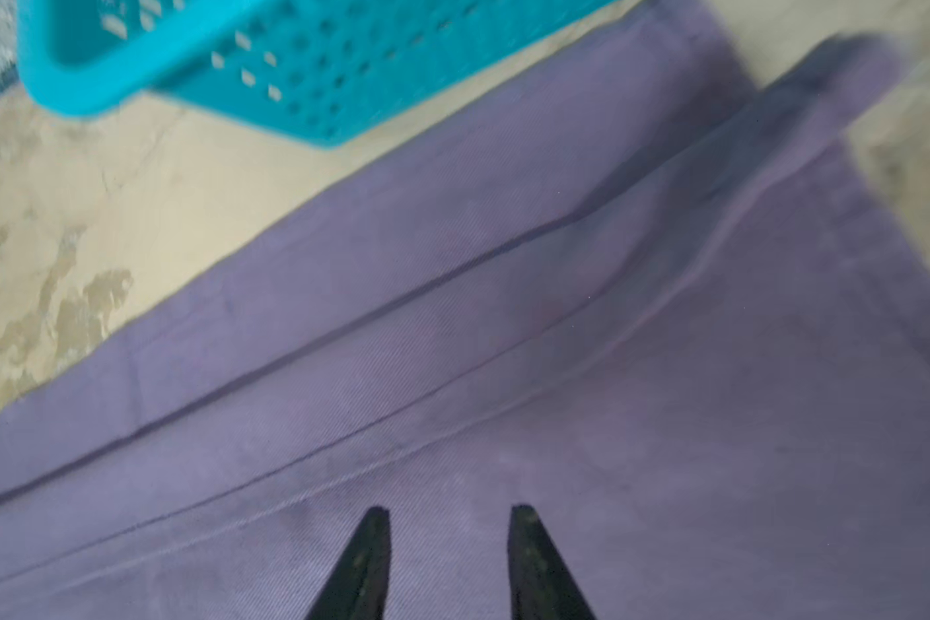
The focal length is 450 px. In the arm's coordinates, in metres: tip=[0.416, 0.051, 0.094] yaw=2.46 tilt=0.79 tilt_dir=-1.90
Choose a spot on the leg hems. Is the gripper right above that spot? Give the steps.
Leg hems: at (921, 317)
Spot straight below the gripper: (514, 482)
Gap right in the picture ≈ 0.129 m
Gap up in the picture ≈ 0.049 m
Picture right, in the arm's axes = (cos(yaw), sin(yaw)) = (cos(2.46), sin(2.46)) = (-0.777, 0.630)
Picture up, in the arm's axes = (-sin(yaw), cos(yaw)) = (-0.630, -0.777)
Move = gap right * picture right + gap up * picture up = 0.129 * (-0.777, 0.630) + 0.049 * (-0.630, -0.777) = (-0.131, 0.043) m
Goal = tip + move = (0.416, 0.051) + (-0.131, 0.043) = (0.285, 0.094) m
Distance to move = sqrt((-0.131)^2 + 0.043^2) = 0.138 m
Lined up (within 0.02 m)? 0.138 >= 0.02, so no
